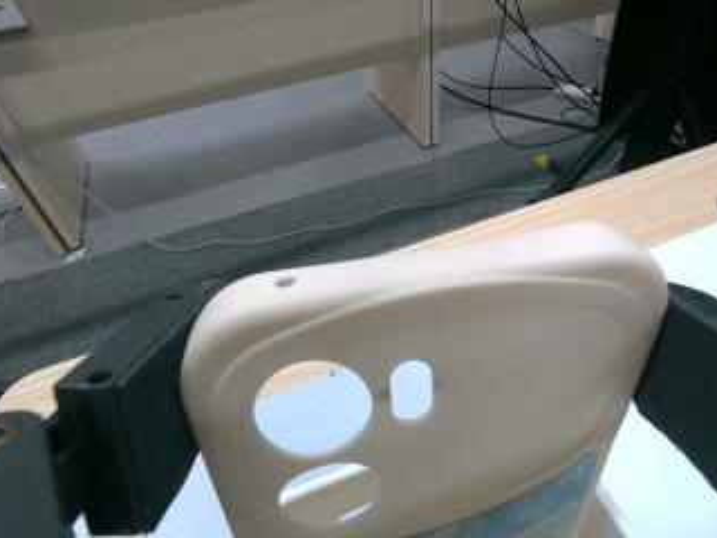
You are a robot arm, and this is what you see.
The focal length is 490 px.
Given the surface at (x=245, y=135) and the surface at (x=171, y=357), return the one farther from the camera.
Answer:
The surface at (x=245, y=135)
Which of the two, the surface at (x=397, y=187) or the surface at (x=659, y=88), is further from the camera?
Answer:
The surface at (x=397, y=187)
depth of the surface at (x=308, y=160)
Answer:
Approx. 5.8 ft
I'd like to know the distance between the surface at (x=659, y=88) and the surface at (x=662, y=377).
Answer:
Approx. 4.7 ft
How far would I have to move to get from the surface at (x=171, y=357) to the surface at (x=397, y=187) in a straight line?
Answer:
Approx. 5.0 ft
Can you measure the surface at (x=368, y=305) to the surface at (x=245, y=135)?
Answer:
Approx. 6.6 ft
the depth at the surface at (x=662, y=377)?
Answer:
Approx. 0.3 ft
